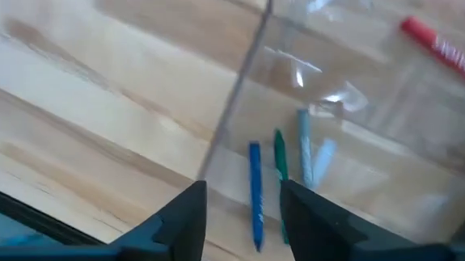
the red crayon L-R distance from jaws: right 5 inches
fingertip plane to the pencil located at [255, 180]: 3 inches
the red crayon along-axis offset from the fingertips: 3 inches
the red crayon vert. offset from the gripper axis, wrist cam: up 2 inches
